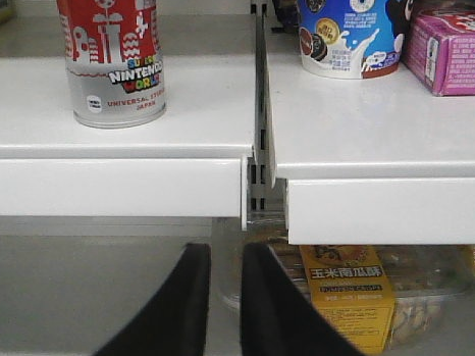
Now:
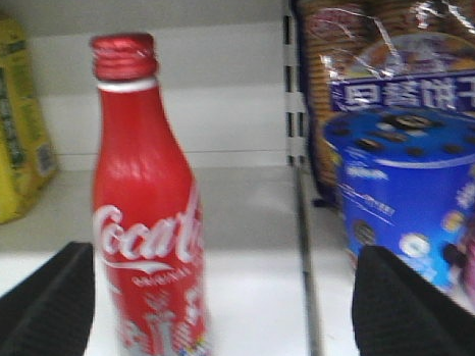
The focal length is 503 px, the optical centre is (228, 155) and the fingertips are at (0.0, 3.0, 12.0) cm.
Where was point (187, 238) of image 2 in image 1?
out of view
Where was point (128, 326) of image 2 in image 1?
[77, 33]
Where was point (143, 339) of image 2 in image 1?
[91, 45]
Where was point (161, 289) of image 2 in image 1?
out of view
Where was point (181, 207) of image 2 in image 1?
out of view
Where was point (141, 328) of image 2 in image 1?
[89, 33]
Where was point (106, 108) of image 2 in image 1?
out of view
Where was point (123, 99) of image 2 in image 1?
out of view
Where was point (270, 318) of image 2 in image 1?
[222, 85]
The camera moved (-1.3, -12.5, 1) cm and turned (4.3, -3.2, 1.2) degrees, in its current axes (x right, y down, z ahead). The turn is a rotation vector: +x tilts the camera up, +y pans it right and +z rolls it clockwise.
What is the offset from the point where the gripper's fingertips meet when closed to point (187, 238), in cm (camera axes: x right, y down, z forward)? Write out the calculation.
Same point in image 1: out of view, so can't triangulate
Depth by eye ≈ 23.8 cm
Right of the camera = (x - centre x) · depth / focal length = (187 - 228) · 23.8 / 503 = -1.9 cm
Down from the camera = (y - centre y) · depth / focal length = (238 - 155) · 23.8 / 503 = 3.9 cm
From the fingertips = (right, down, depth) - fingertips = (-1.9, 3.9, 23.8) - (0.0, 3.0, 12.0) = (-1.9, 0.9, 11.8) cm
Between the fingers? no
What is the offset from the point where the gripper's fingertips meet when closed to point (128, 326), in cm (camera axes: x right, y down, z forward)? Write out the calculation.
Same point in image 1: (77, 33)
Lens distortion: small
With the camera's turn undone = (77, 33) rotated by (-4.3, 3.2, -1.2) degrees = (107, 77)
Parallax in y = 77 - 326 = -249 px
Pixels from centre = 77 - 155 = -78 px
Depth = (focal length · move down - pixels from centre · move ahead) / parallax = (503 · (-12.5) - (-78) · 1) / (-249) = (-6287.5 - (-78)) / (-249) = -6209.5 / (-249) = 24.9 cm
Right of the camera = (x - centre x) · depth / focal length = (128 - 228) · 24.9 / 503 = -5.0 cm
Down from the camera = (y - centre y) · depth / focal length = (326 - 155) · 24.9 / 503 = 8.5 cm
From the fingertips = (right, down, depth) - fingertips = (-5.0, 8.5, 24.9) - (0.0, 3.0, 12.0) = (-5.0, 5.5, 12.9) cm
Between the fingers? no
